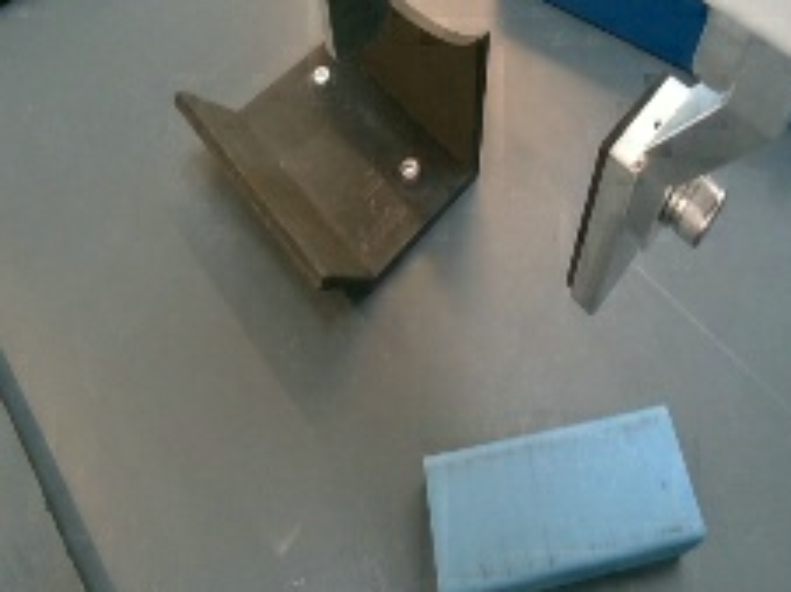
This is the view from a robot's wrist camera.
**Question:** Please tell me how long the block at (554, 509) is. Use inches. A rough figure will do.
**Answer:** about 4 in

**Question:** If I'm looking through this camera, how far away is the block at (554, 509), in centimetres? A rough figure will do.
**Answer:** about 20 cm

